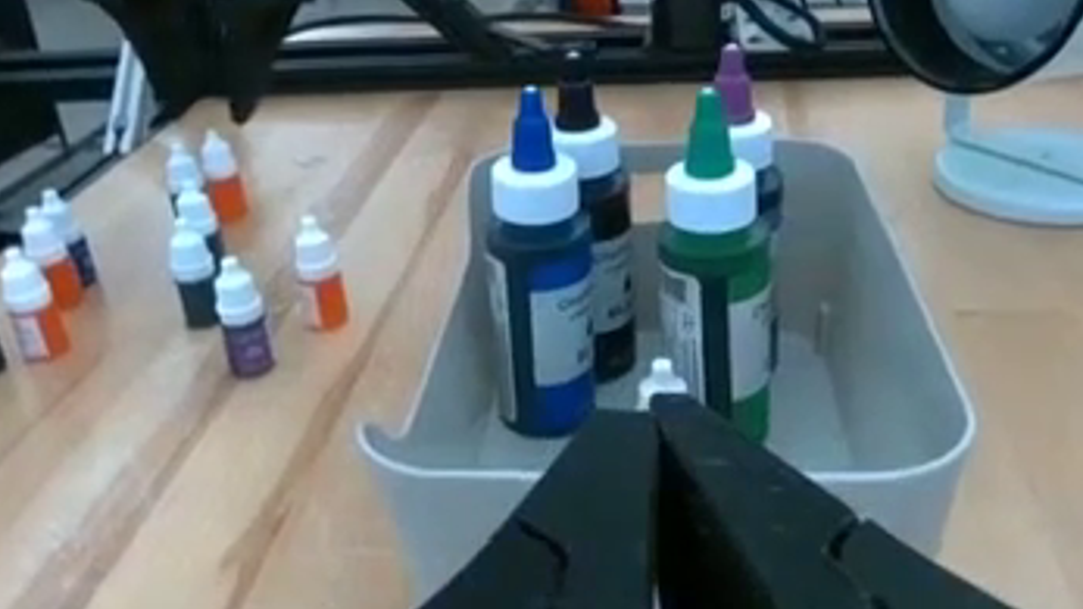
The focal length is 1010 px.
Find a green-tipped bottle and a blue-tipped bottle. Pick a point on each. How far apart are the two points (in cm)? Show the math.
Green-tipped bottle: pixel (716, 232), depth ≈ 29.9 cm
Blue-tipped bottle: pixel (535, 242), depth ≈ 31.3 cm
Difference in the image plane ≈ 5.4 cm
Depth difference = 31.3 − 29.9 = 1.4 cm
Total distance = √(difference in the image plane² + depth difference²) = √(5.4² + 1.4²) = 5.6 cm
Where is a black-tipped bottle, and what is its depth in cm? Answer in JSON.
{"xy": [585, 129], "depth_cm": 33.9}
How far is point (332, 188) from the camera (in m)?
0.574
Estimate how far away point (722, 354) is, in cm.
31.6
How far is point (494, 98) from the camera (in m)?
0.697
